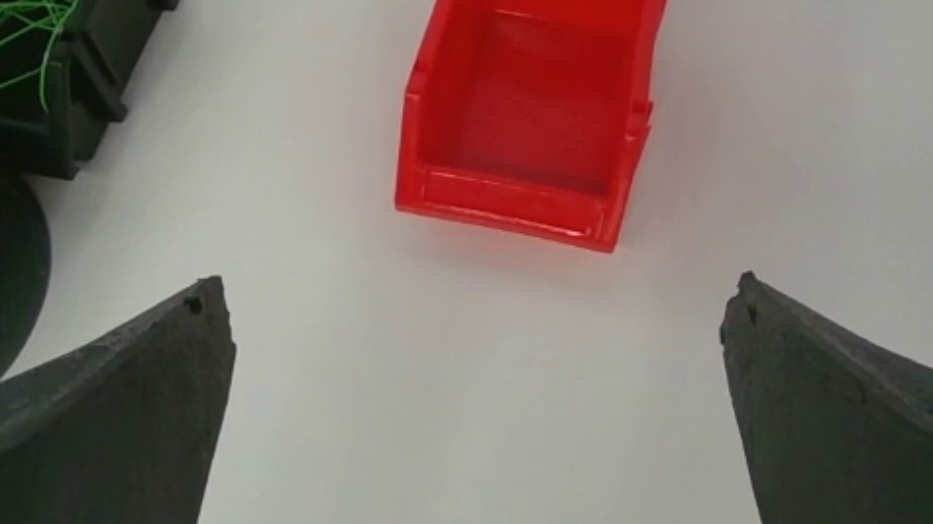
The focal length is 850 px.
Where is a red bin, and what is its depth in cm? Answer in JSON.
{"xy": [525, 120], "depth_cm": 51.0}
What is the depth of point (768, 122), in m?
0.52
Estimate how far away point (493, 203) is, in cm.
44.6
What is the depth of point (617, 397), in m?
0.43
